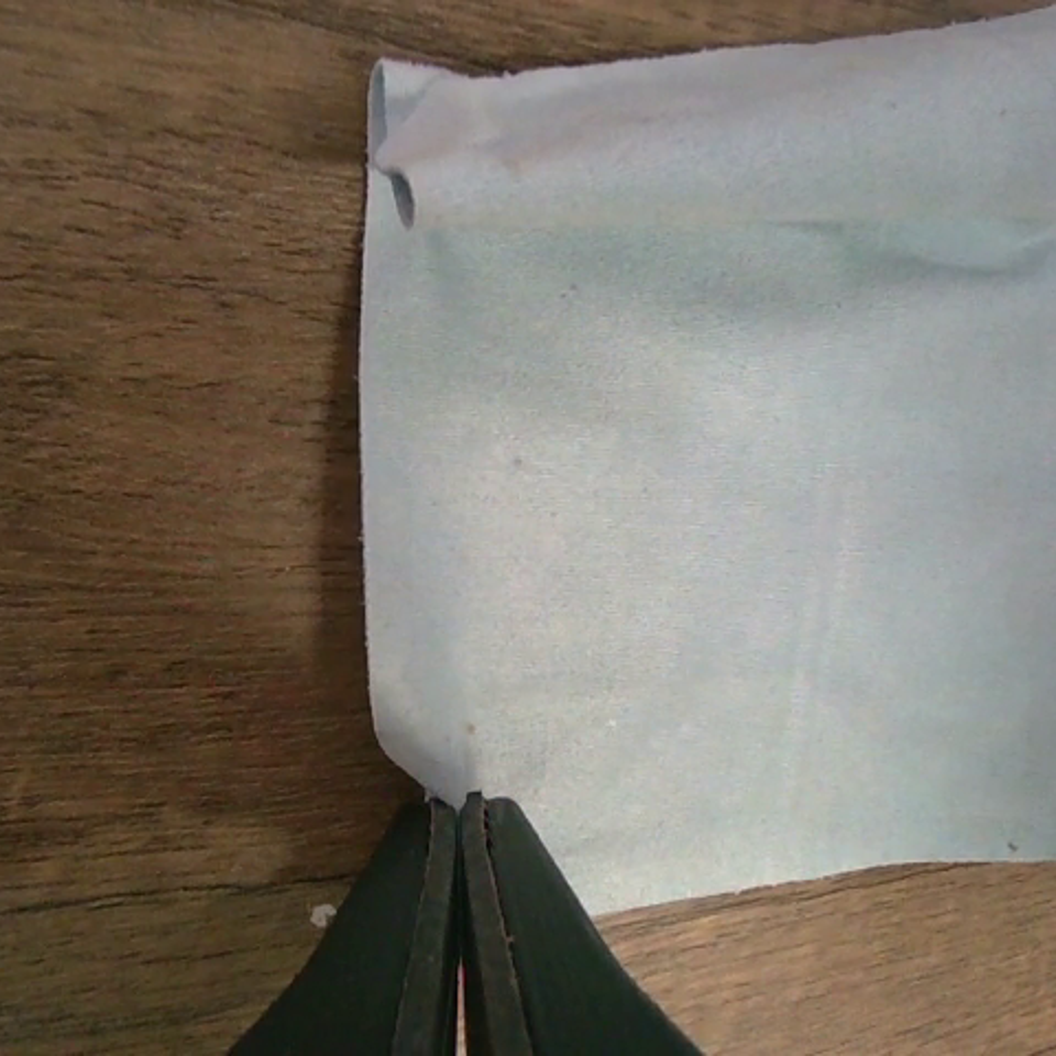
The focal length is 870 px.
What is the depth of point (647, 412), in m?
0.097
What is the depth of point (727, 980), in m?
0.118
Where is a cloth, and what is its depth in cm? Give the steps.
Location: (755, 342)
Opposite edges: (749, 49), (772, 881)
Apparent size = √((772 - 749)² + (881 - 49)²) = 832 px
True size ≈ 10.4 cm
Distance = focal length · true size / apparent size = 870 · 10.4 / 832 = 10.9 cm
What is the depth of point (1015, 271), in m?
0.111
